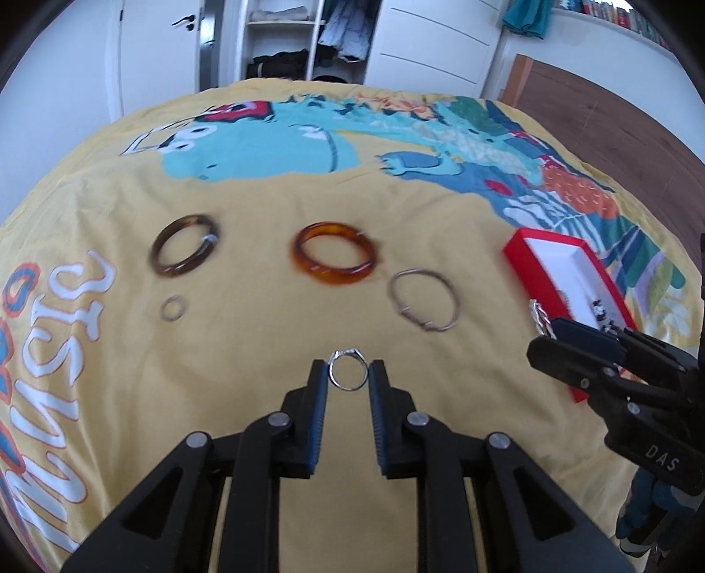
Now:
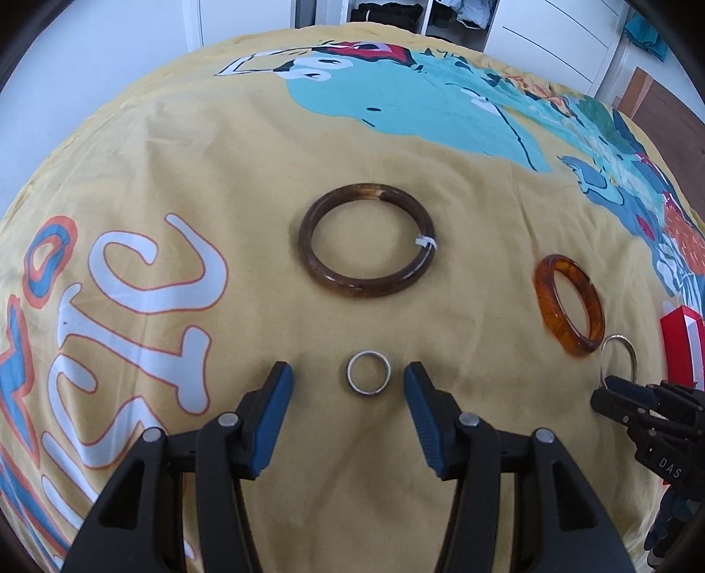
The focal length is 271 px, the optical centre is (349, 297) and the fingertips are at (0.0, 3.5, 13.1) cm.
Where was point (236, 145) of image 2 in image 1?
[126, 207]
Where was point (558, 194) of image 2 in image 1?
[351, 182]
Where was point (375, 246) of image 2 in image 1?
[186, 247]
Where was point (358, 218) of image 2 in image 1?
[181, 236]
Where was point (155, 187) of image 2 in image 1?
[82, 238]
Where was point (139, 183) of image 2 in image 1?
[74, 236]
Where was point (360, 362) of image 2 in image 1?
[169, 304]
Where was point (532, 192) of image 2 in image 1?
[315, 188]
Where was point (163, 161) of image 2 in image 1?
[86, 223]
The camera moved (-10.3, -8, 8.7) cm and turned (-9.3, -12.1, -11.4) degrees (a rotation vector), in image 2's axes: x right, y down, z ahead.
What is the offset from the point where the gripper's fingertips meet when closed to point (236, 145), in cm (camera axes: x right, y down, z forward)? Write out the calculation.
In image 1: (126, 207)
Lens distortion: too large to triangulate
Depth by eye ≈ 16.9 cm
Right of the camera ≈ -8.5 cm
Down from the camera ≈ -11.5 cm
Offset = (right, down, depth) - fingertips = (-8.5, -11.5, 16.9) - (0.0, 3.5, 13.1) = (-8.5, -15.0, 3.8) cm
Is that point where the fingertips would close? no
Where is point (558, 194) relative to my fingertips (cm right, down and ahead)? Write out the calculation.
In image 1: (351, 182)
Lens distortion: too large to triangulate
Depth by eye ≈ 18.6 cm
Right of the camera ≈ 19.9 cm
Down from the camera ≈ -9.7 cm
Offset = (right, down, depth) - fingertips = (19.9, -9.7, 18.6) - (0.0, 3.5, 13.1) = (19.9, -13.2, 5.5) cm
Is that point where the fingertips would close? no
